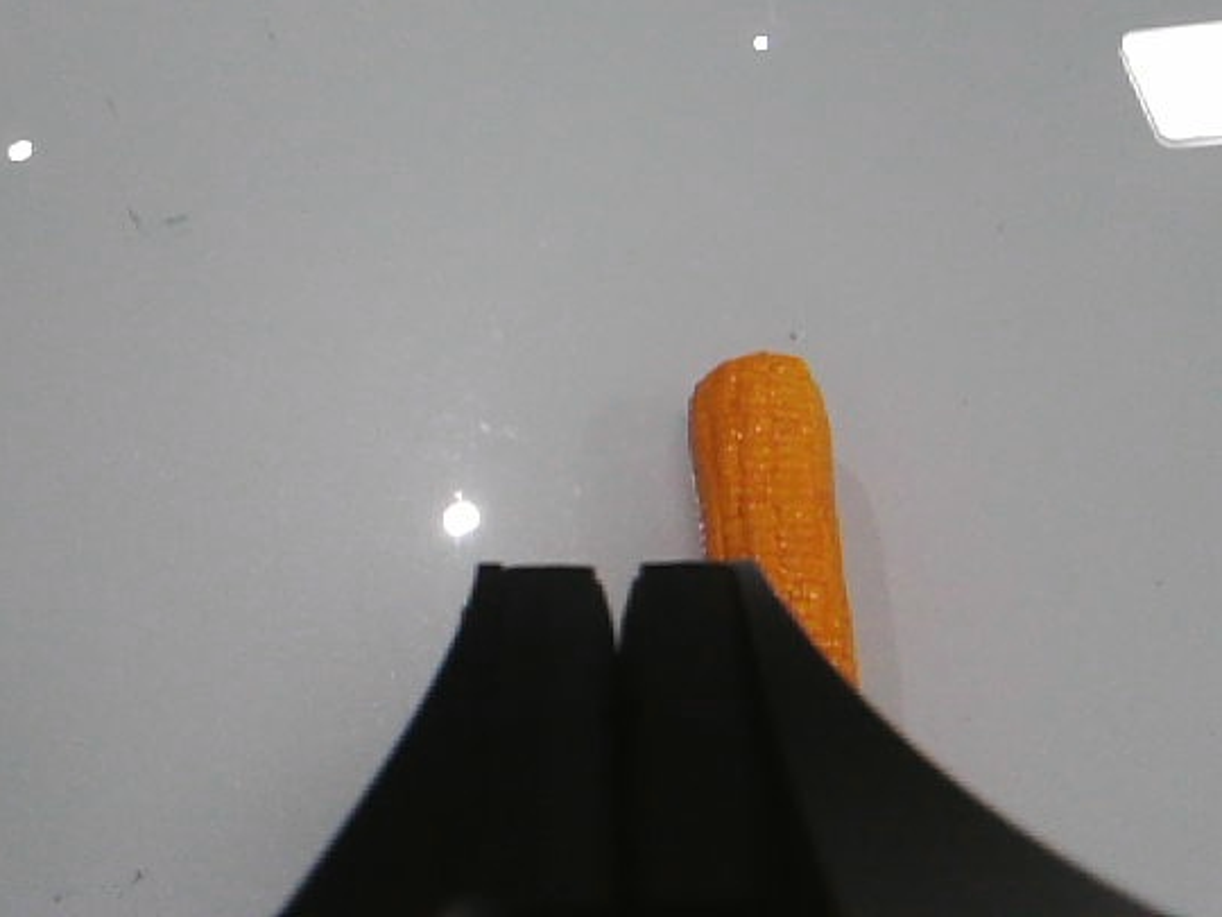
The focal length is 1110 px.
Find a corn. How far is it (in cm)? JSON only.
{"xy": [756, 413], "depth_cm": 33.7}
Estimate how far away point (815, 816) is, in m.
0.079
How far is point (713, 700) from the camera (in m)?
0.097
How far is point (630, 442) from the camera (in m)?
0.389
